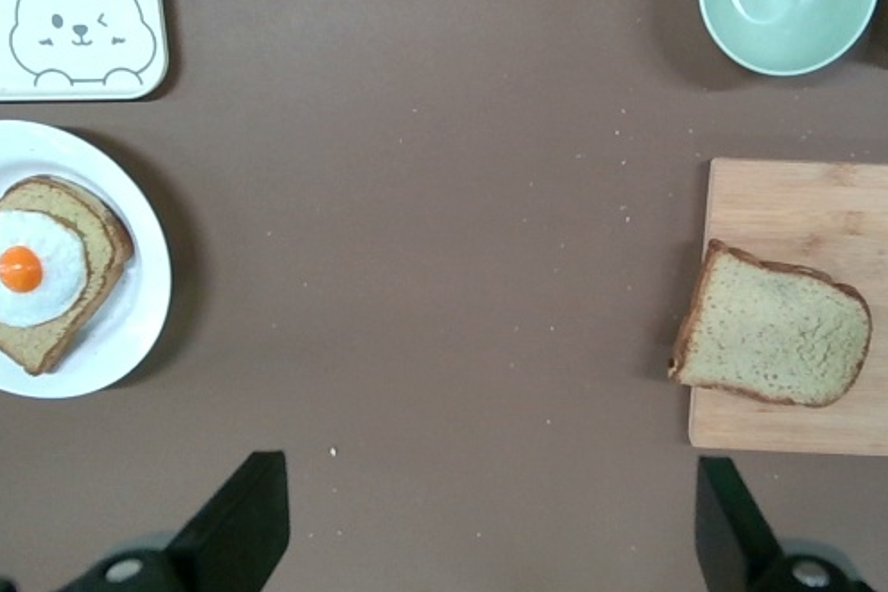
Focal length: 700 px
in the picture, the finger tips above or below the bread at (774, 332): below
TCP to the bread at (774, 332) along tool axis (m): 0.363
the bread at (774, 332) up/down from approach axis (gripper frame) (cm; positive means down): 7.0
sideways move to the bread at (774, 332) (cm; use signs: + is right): 19.1
